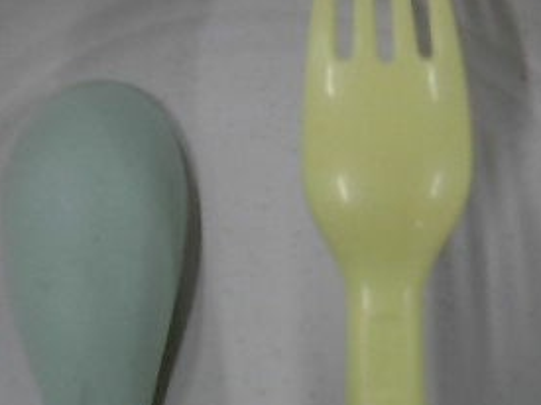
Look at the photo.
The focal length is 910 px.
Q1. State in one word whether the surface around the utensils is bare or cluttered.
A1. Bare

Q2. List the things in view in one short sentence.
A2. A pale green spoon-like utensil and a yellow fork lie on a greyish-white surface.

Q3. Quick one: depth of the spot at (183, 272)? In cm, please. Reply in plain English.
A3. As far as I can tell, the spot at (183, 272) is 21.8 centimeters from the camera.

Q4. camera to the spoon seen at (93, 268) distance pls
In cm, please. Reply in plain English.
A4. Seen from the camera, the spoon seen at (93, 268) lies at a depth of 20.8 centimeters.

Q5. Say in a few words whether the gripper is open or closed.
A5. No gripper is visible

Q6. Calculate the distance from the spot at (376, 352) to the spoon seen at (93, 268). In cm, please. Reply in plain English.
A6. The distance from the spot at (376, 352) to the spoon seen at (93, 268) is 7.3 centimeters.

